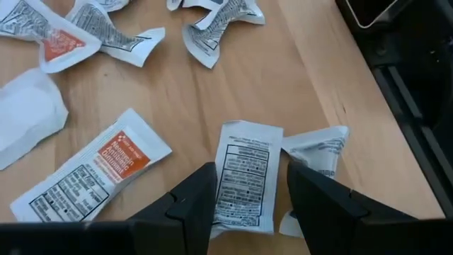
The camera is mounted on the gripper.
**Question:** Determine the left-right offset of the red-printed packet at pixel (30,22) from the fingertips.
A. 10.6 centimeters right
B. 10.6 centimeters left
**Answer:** B.

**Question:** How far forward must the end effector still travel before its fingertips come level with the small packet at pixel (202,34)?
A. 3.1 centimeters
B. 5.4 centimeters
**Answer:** A.

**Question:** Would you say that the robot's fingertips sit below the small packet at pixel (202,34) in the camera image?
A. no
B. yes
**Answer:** B.

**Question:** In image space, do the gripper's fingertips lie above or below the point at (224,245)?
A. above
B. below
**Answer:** A.

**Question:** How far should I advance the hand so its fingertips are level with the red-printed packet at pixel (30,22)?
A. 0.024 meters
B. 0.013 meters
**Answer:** A.

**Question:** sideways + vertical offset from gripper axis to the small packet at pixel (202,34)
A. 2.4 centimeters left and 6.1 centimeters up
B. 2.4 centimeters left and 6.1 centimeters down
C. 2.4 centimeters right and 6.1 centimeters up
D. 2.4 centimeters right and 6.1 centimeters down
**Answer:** A.

